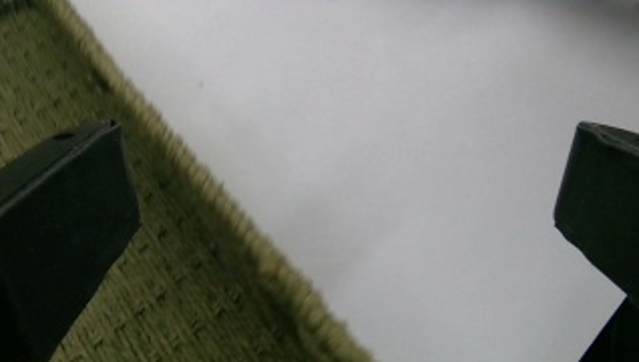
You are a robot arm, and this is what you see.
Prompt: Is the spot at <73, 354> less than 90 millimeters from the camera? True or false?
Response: False.

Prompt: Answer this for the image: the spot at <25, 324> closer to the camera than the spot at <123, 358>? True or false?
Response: True.

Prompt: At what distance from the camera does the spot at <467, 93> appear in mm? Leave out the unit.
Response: 296

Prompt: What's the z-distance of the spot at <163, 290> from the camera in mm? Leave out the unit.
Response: 217

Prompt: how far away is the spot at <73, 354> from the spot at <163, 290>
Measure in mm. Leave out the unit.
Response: 47

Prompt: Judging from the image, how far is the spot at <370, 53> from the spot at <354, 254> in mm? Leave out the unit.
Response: 155

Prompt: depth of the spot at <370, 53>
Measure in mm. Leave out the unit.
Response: 313

